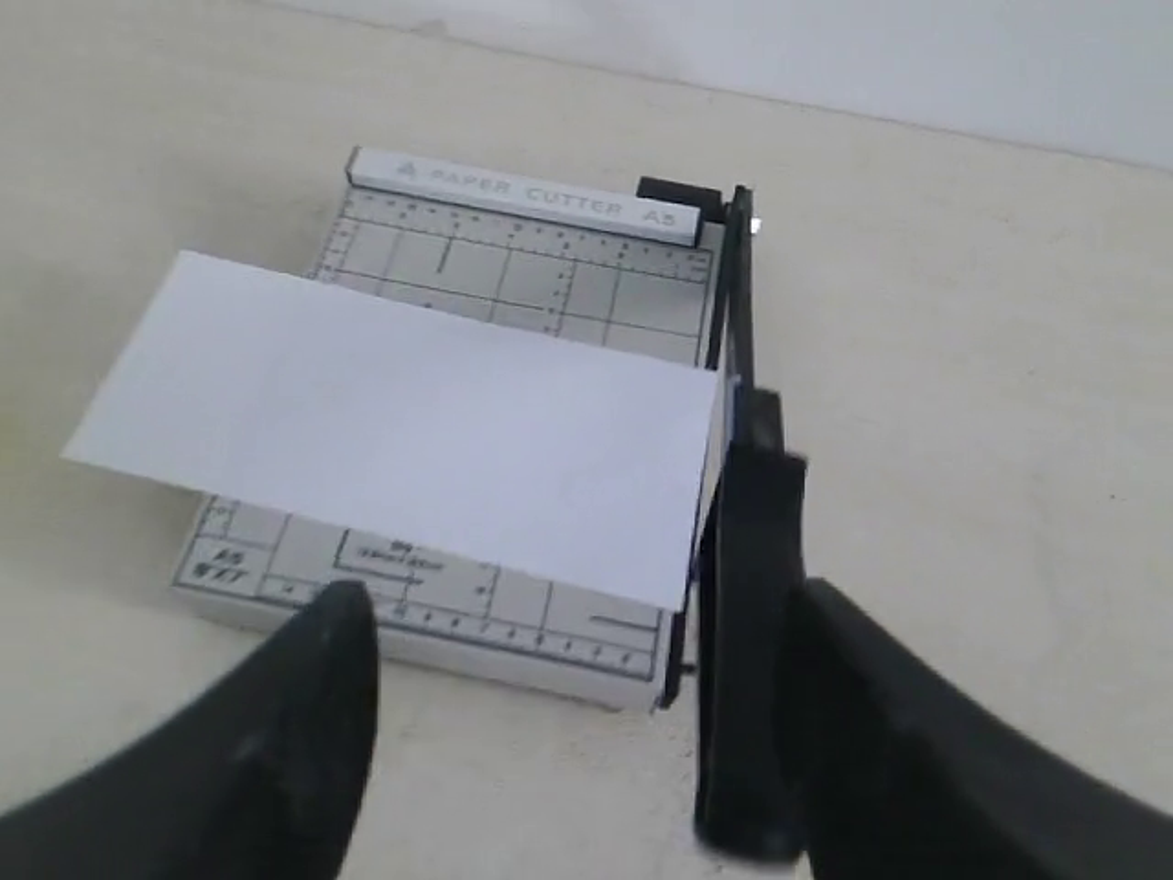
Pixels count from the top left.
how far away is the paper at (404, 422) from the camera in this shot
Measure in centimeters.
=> around 36.0 centimeters
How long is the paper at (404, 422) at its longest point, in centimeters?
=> around 24.3 centimeters
